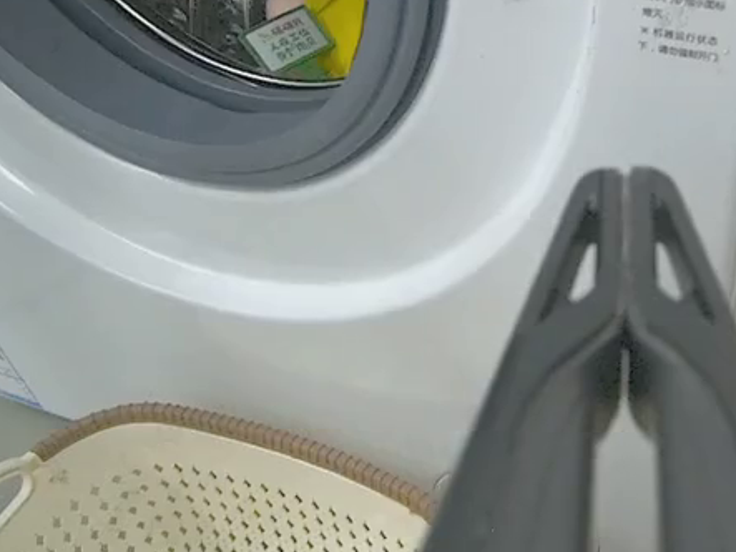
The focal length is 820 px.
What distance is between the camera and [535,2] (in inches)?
12.66

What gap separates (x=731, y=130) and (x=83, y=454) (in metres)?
0.457

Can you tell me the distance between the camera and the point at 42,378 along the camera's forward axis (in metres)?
0.708

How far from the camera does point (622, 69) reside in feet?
0.980

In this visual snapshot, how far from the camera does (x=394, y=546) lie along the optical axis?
1.740 ft

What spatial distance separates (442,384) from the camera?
18.81 inches

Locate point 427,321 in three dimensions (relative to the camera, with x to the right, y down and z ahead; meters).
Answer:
(0.033, 0.024, 0.449)

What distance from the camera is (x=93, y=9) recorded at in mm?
578

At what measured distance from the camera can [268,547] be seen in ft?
1.987

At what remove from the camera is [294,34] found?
1.893 feet

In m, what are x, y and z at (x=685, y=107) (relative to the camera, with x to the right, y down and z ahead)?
(0.120, -0.065, 0.294)

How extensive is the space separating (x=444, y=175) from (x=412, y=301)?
7.5 cm

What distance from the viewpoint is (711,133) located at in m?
0.295

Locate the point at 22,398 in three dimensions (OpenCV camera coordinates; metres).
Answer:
(-0.259, 0.093, 0.749)

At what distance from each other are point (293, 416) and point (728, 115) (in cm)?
36.8

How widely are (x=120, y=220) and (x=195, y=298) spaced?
6.9cm
